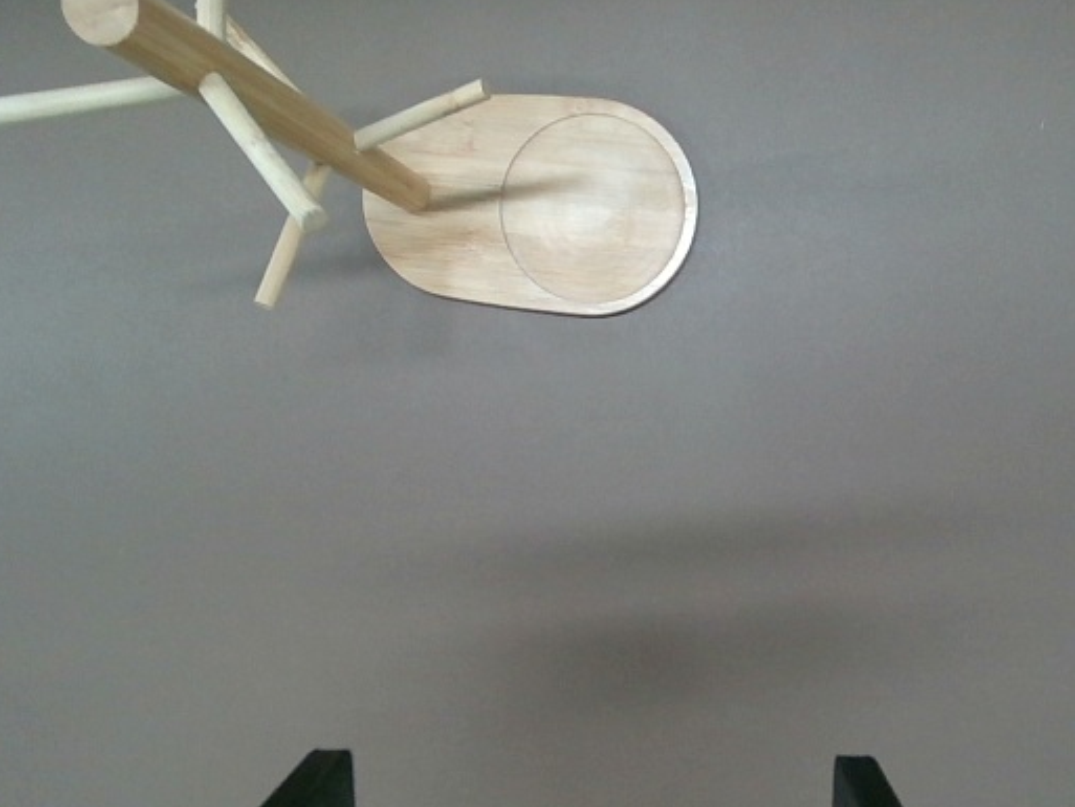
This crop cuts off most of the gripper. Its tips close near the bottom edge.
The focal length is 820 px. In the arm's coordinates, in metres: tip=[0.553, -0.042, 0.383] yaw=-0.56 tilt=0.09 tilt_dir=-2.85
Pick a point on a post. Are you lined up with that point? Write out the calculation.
Post: at (112, 11)
Going straight down, the gripper lands at: (665, 466)
Offset right in the picture ~ -0.156 m
Offset up in the picture ~ 0.187 m
Picture right, in the arm's axes = (cos(yaw), sin(yaw)) = (cos(-0.56), sin(-0.56)) = (0.847, -0.531)
Picture up, in the arm's axes = (-sin(yaw), cos(yaw)) = (0.531, 0.847)
Move = offset right * picture right + offset up * picture up = -0.156 * (0.847, -0.531) + 0.187 * (0.531, 0.847) = (-0.033, 0.241) m
Goal = tip + move = (0.553, -0.042) + (-0.033, 0.241) = (0.520, 0.199) m
Length of the move = sqrt((-0.033)**2 + 0.241**2) = 0.243 m
Lined up (within 0.02 m)? 0.243 >= 0.02, so no
